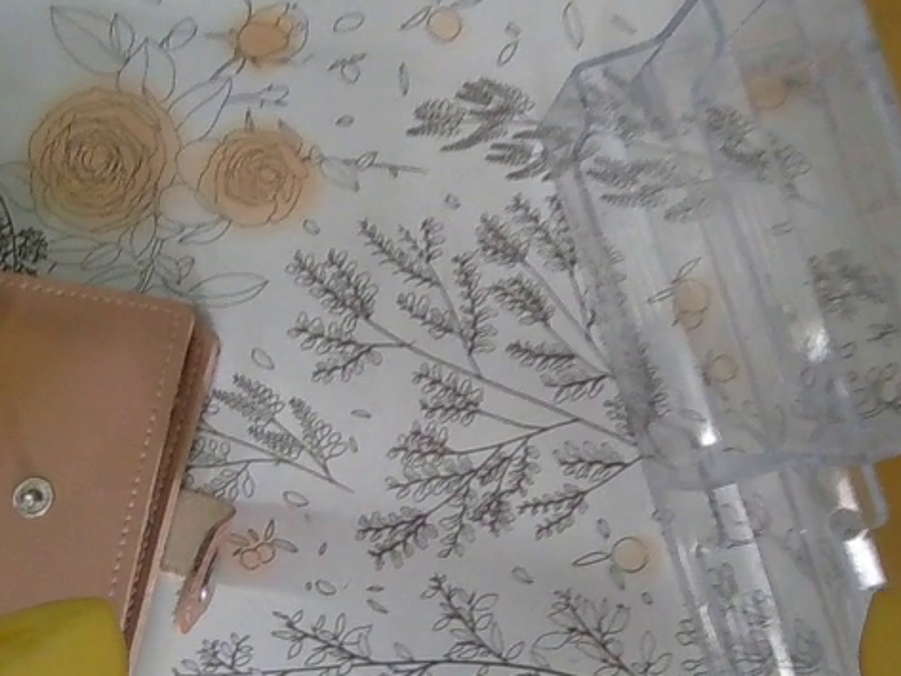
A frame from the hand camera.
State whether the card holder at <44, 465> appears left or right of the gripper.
left

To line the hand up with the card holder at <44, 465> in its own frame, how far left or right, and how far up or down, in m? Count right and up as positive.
-0.105, -0.028

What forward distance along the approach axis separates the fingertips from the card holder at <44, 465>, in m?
0.078

